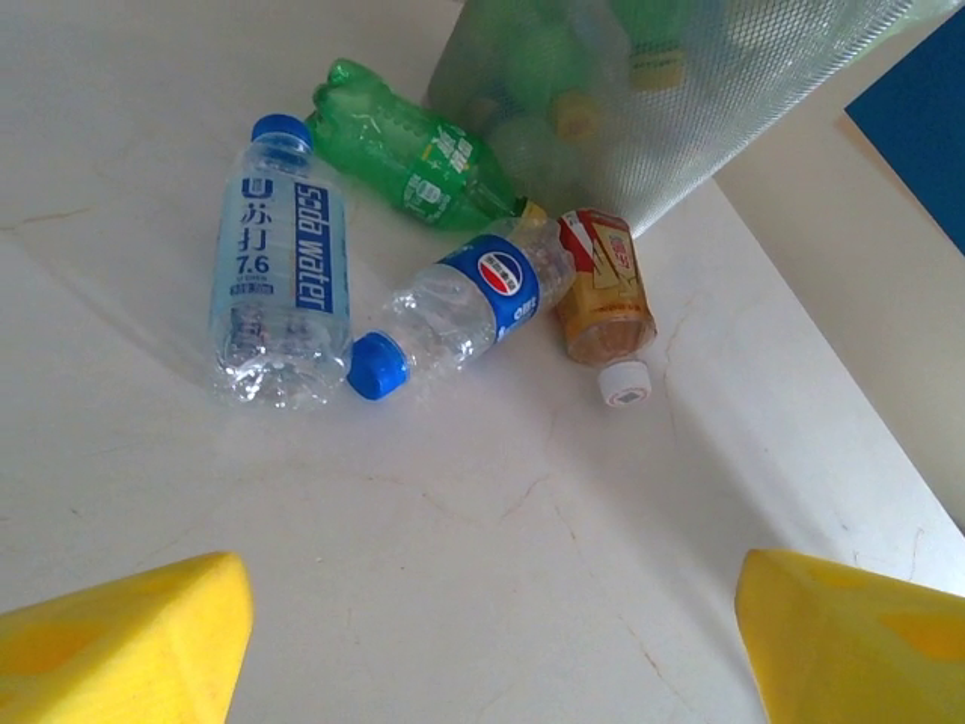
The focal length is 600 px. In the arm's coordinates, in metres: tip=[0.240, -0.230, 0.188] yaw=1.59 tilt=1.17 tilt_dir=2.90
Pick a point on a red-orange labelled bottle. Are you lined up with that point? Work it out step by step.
Red-orange labelled bottle: pixel (603, 288)
Where the gripper would land if lowered straight down: (250, 710)
Error right in the image: about 0.150 m
Error up in the image: about 0.231 m
Image right, in the arm's axes = (cos(yaw), sin(yaw)) = (cos(1.59), sin(1.59)) = (-0.019, 1.000)
Image up, in the arm's axes = (-sin(yaw), cos(yaw)) = (-1.000, -0.019)
Move = error right * image right + error up * image up = 0.150 * (-0.019, 1.000) + 0.231 * (-1.000, -0.019) = (-0.234, 0.146) m
Goal = tip + move = (0.240, -0.230) + (-0.234, 0.146) = (0.006, -0.084) m
Distance to move = sqrt((-0.234)^2 + 0.146^2) = 0.276 m
Lined up (within 0.02 m)? 0.276 >= 0.02, so no
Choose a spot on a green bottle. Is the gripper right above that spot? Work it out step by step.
Green bottle: pixel (415, 144)
Where the gripper would land if lowered straight down: (250, 710)
Error right in the image: about 0.016 m
Error up in the image: about 0.283 m
Image right, in the arm's axes = (cos(yaw), sin(yaw)) = (cos(1.59), sin(1.59)) = (-0.019, 1.000)
Image up, in the arm's axes = (-sin(yaw), cos(yaw)) = (-1.000, -0.019)
Move = error right * image right + error up * image up = 0.016 * (-0.019, 1.000) + 0.283 * (-1.000, -0.019) = (-0.283, 0.011) m
Goal = tip + move = (0.240, -0.230) + (-0.283, 0.011) = (-0.043, -0.219) m
Distance to move = sqrt((-0.283)^2 + 0.011^2) = 0.283 m
Lined up (within 0.02 m)? 0.283 >= 0.02, so no
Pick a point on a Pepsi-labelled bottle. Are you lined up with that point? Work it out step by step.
Pepsi-labelled bottle: pixel (469, 309)
Where the gripper would land if lowered straight down: (250, 710)
Error right in the image: about 0.057 m
Error up in the image: about 0.174 m
Image right, in the arm's axes = (cos(yaw), sin(yaw)) = (cos(1.59), sin(1.59)) = (-0.019, 1.000)
Image up, in the arm's axes = (-sin(yaw), cos(yaw)) = (-1.000, -0.019)
Move = error right * image right + error up * image up = 0.057 * (-0.019, 1.000) + 0.174 * (-1.000, -0.019) = (-0.175, 0.054) m
Goal = tip + move = (0.240, -0.230) + (-0.175, 0.054) = (0.065, -0.176) m
Distance to move = sqrt((-0.175)^2 + 0.054^2) = 0.183 m
Lined up (within 0.02 m)? 0.183 >= 0.02, so no
